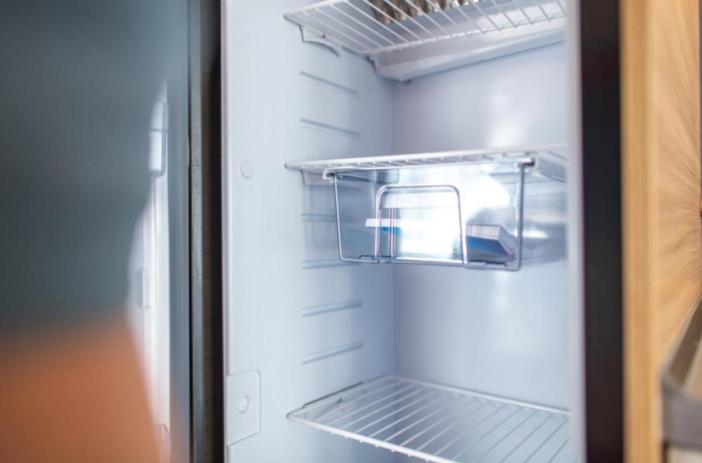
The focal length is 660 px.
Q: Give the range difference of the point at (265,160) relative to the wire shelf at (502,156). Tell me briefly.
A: Just about 130 mm.
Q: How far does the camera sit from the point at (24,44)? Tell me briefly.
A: Roughly 727 mm.
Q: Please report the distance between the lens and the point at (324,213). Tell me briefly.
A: Depth: 1069 mm.
